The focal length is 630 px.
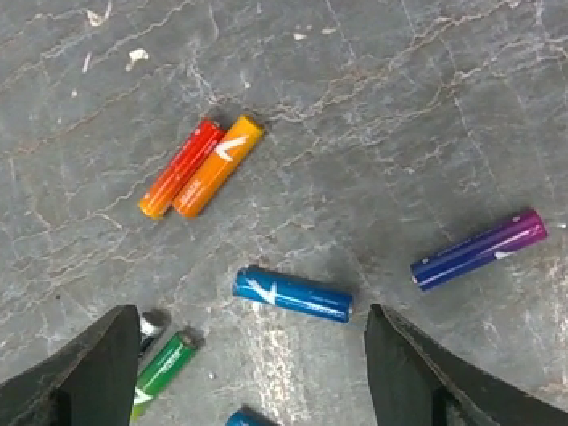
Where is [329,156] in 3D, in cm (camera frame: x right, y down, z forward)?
(1.6, -2.0, 22.4)

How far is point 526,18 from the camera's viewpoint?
0.21m

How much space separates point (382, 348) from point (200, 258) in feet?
0.39

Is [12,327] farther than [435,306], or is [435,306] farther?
[12,327]

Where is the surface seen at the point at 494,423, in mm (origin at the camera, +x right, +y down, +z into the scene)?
(28, 28, 82)

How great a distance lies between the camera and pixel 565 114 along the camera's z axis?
0.20 m

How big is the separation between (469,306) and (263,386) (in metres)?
0.08

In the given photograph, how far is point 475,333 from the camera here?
0.689 feet

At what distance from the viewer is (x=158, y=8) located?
0.24m

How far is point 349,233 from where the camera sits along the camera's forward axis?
22.2 centimetres

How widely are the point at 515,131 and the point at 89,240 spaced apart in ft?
0.54

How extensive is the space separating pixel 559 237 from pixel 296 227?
0.09 metres

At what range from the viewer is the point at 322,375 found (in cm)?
22.5

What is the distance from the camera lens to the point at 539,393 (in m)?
0.20

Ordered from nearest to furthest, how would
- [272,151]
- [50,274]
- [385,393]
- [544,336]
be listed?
[385,393]
[544,336]
[272,151]
[50,274]

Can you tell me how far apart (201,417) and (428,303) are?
9.7 centimetres

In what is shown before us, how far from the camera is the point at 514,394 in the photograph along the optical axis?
9.5cm

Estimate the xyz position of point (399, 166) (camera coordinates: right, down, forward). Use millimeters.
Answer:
(39, -16, 217)

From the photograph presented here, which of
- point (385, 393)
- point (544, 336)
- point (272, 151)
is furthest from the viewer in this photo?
point (272, 151)

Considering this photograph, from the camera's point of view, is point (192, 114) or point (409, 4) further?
point (192, 114)

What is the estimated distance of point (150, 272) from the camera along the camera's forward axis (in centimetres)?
24.4

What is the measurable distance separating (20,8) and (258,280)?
15.3 cm

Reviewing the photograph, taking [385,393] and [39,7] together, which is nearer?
[385,393]
